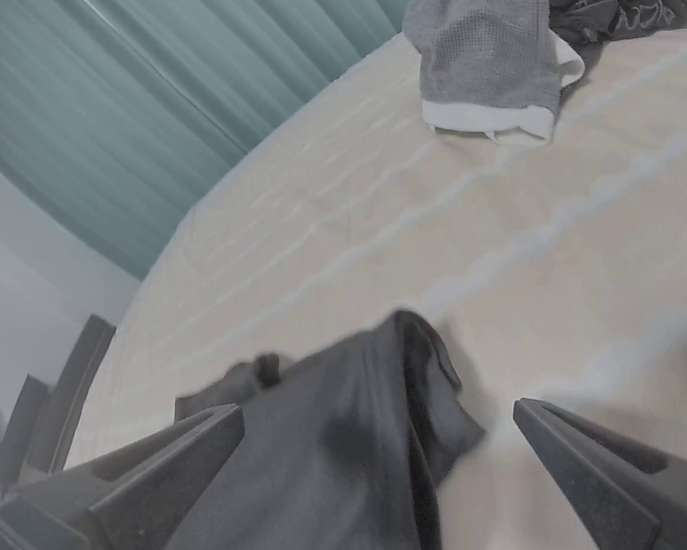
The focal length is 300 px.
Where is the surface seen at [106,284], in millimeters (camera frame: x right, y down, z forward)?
(-1921, 94, 2067)

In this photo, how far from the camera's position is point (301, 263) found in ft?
0.951

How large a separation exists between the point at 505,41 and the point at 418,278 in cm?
18.9

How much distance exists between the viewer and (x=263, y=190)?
0.579m

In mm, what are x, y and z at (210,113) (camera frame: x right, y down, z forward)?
(-718, -839, 1391)

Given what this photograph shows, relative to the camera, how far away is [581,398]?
3.40 inches

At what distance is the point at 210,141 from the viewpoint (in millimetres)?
1511

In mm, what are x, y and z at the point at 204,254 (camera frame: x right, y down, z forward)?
(-303, -43, 618)

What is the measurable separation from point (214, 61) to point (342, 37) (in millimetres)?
631

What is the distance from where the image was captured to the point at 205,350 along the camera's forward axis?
33.4cm

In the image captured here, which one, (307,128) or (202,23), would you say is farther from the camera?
(202,23)

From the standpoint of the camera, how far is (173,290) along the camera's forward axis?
63.3cm

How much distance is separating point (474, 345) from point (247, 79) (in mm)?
1603

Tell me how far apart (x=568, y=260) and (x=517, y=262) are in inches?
1.02

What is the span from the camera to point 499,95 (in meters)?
0.183

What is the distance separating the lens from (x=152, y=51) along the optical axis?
3.675 feet

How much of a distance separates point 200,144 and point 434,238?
1.751 m

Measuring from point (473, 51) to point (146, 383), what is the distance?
1.983 ft

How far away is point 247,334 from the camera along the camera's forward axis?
28.5 cm

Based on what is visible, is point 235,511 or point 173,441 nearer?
point 173,441

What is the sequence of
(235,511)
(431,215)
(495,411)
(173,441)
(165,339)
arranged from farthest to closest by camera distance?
1. (165,339)
2. (431,215)
3. (235,511)
4. (495,411)
5. (173,441)

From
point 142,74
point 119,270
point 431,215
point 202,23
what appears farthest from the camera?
point 119,270

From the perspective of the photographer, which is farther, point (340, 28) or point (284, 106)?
point (284, 106)
